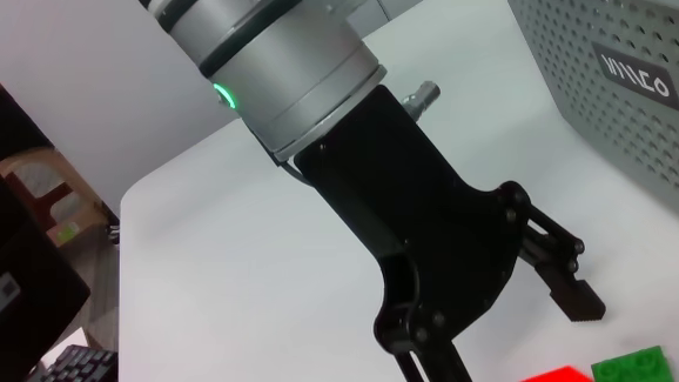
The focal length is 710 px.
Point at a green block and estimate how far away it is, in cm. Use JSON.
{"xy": [646, 364], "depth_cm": 31.0}
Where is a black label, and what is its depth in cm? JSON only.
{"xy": [646, 79], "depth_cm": 31.1}
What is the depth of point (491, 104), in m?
0.54
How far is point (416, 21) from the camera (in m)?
0.73
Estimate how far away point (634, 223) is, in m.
0.39
